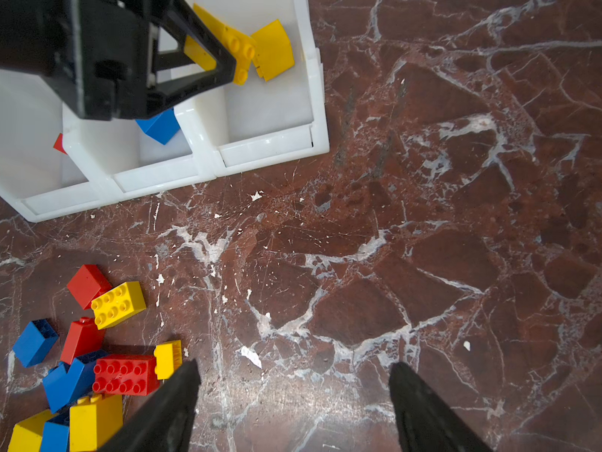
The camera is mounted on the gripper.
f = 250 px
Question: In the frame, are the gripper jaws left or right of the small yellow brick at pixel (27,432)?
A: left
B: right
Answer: B

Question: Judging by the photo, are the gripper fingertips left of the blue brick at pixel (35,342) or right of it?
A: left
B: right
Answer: B

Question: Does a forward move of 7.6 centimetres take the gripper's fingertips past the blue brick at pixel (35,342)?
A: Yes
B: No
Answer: B

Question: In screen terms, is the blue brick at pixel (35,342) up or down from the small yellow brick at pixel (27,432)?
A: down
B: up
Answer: B

